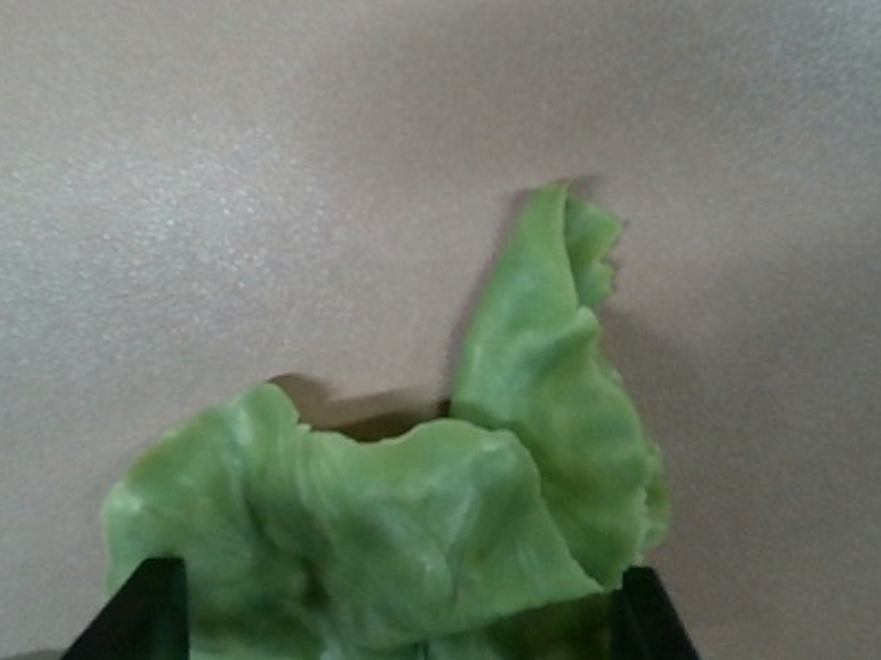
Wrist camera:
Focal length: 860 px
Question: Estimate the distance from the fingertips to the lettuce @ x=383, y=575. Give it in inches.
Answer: Approximately 1.1 in.

